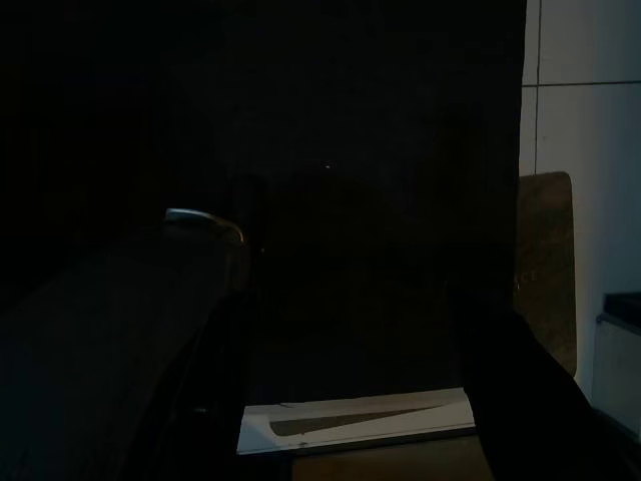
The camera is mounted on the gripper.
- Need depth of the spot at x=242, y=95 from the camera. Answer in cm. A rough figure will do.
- Roughly 61 cm
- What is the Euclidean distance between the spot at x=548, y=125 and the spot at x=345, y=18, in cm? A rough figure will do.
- Roughly 39 cm
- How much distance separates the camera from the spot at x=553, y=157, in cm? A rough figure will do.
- Roughly 70 cm
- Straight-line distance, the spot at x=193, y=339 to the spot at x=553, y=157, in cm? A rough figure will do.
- Roughly 77 cm
